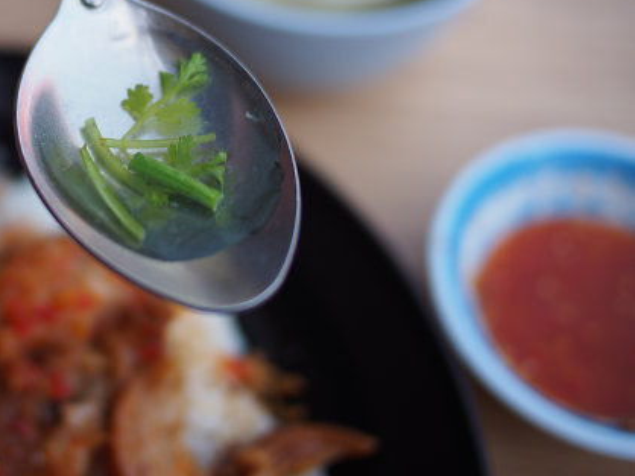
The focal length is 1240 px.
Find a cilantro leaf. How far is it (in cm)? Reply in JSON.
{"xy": [172, 139], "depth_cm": 17.9}
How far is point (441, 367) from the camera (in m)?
0.22
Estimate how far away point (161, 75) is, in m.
0.18
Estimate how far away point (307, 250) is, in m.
0.24
